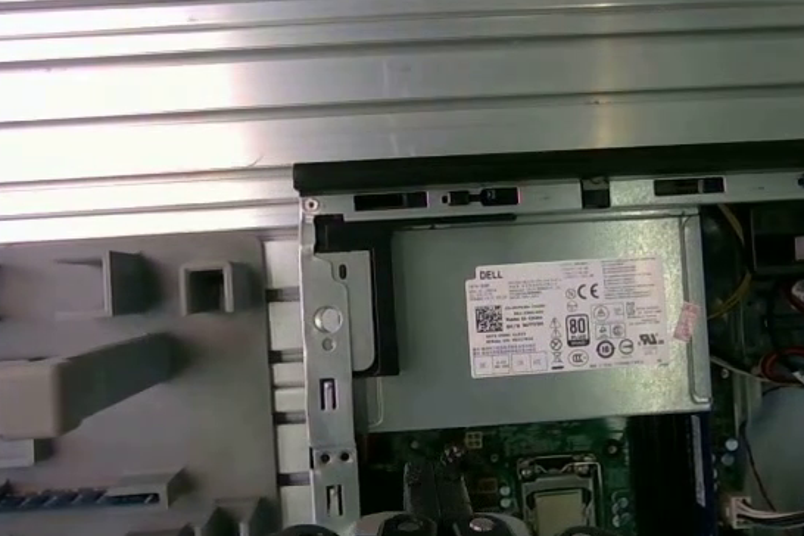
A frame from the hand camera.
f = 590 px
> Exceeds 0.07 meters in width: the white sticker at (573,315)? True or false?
False
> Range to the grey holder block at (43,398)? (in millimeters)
Its depth is about 231 millimeters.
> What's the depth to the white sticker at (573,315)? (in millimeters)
Roughly 224 millimeters.
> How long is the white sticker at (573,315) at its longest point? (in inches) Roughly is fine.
It comes to about 3 inches.
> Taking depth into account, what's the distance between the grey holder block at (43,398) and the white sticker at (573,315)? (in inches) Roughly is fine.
It's about 8 inches.
